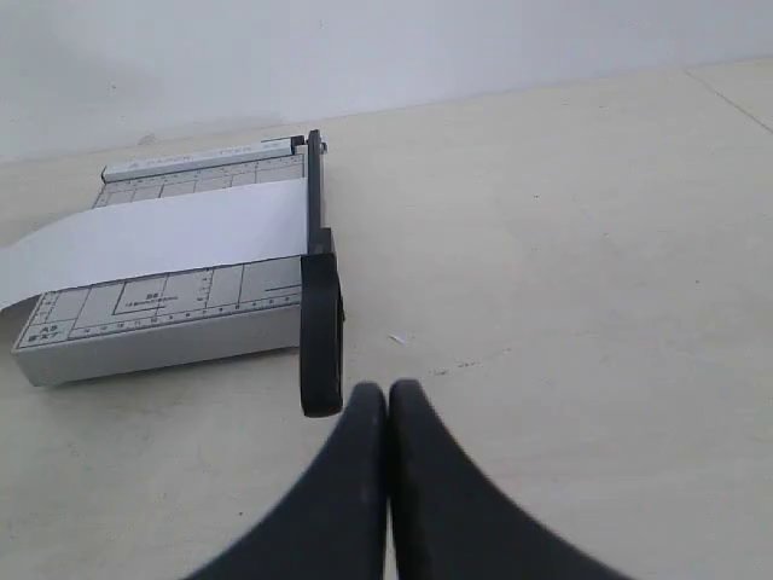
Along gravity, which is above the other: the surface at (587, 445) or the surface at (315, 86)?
The surface at (315, 86)

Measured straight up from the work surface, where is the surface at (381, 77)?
3.6 cm

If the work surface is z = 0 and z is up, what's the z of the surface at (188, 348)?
1.8 cm

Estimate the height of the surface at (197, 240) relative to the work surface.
3.7 cm

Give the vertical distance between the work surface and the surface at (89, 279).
3.7 cm

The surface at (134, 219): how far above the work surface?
3.7 cm

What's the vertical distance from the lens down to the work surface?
26.2 cm

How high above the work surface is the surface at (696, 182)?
0.0 cm

